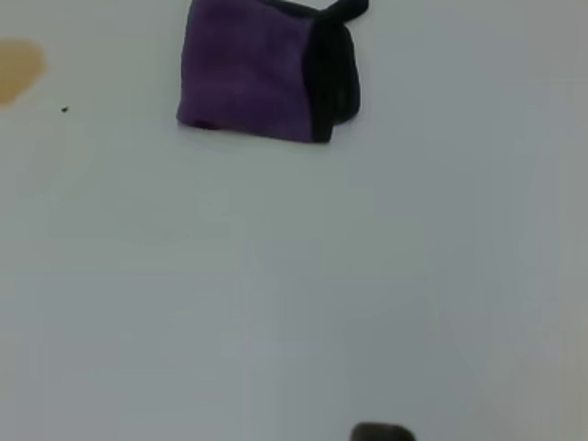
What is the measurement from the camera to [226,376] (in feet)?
1.661

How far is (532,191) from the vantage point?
0.582 m

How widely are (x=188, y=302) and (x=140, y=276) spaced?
31 mm

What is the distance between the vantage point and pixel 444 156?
0.593 meters

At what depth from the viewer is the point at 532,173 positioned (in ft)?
1.932

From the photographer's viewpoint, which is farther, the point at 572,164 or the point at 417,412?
the point at 572,164

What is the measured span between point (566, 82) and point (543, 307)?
16.3 centimetres

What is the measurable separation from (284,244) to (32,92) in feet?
0.625

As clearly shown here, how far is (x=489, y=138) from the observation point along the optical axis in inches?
23.67

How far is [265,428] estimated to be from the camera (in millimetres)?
492

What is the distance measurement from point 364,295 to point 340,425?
0.251 ft

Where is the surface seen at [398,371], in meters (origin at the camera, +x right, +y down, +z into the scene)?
(0.054, 0.079, 0.514)

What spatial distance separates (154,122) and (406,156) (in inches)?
6.05

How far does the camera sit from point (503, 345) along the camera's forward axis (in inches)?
20.72

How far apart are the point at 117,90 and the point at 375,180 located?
171 mm

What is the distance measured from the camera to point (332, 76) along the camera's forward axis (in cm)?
60.8

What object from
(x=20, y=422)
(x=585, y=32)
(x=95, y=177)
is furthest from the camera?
(x=585, y=32)

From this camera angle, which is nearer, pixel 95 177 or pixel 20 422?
pixel 20 422

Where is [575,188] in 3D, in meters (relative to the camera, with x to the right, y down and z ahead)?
(0.162, -0.019, 0.585)

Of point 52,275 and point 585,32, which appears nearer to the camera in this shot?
point 52,275

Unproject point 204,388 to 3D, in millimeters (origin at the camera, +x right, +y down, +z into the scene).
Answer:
(-46, 87, 501)

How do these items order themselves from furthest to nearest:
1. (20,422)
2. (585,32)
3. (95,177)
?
1. (585,32)
2. (95,177)
3. (20,422)

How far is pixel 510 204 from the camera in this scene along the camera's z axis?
576 millimetres
